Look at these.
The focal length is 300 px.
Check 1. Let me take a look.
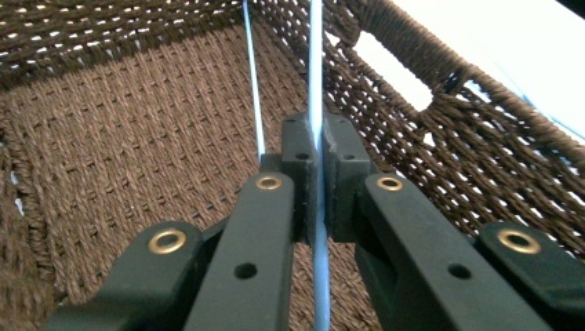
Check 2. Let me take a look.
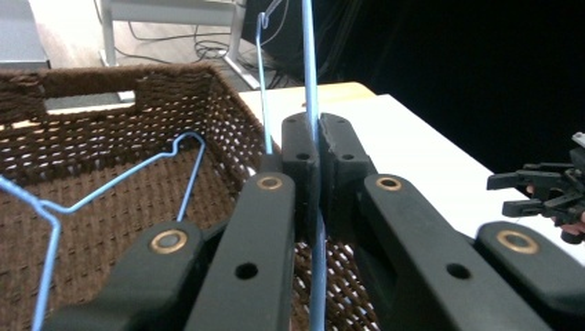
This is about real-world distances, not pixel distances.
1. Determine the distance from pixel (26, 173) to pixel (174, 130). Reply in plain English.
From pixel (26, 173) to pixel (174, 130) it is 158 millimeters.
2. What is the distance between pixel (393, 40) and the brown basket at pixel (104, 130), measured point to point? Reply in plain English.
distance from pixel (393, 40) to the brown basket at pixel (104, 130) is roughly 1344 millimeters
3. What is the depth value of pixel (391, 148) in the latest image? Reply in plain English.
Pixel (391, 148) in the latest image appears at a camera distance of 583 millimeters.
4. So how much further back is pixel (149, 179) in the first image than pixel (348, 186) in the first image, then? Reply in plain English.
Behind pixel (348, 186) in the first image, at a greater camera distance, sits pixel (149, 179) in the first image, by 130 millimeters.
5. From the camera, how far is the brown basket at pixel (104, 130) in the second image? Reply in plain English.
The distance between the camera and the brown basket at pixel (104, 130) in the second image comes out to 332 millimeters.
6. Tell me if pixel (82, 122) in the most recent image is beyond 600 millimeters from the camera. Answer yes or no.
No.
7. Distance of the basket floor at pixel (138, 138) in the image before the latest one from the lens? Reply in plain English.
The basket floor at pixel (138, 138) in the image before the latest one is at a depth of 232 millimeters.
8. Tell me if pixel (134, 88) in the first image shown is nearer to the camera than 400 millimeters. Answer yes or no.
Yes.
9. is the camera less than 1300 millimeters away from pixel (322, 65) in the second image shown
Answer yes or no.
No.
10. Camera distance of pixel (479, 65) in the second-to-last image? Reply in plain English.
The estimated depth of pixel (479, 65) in the second-to-last image from the camera is 382 millimeters.
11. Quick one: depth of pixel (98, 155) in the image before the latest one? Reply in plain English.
The distance between the camera and pixel (98, 155) in the image before the latest one comes out to 218 millimeters.
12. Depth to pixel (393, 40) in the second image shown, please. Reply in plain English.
Pixel (393, 40) in the second image shown has a depth from the camera of 1362 millimeters.
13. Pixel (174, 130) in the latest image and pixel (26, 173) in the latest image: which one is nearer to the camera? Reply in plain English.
From the camera's viewpoint, the closer of pixel (174, 130) in the latest image and pixel (26, 173) in the latest image is pixel (26, 173) in the latest image.
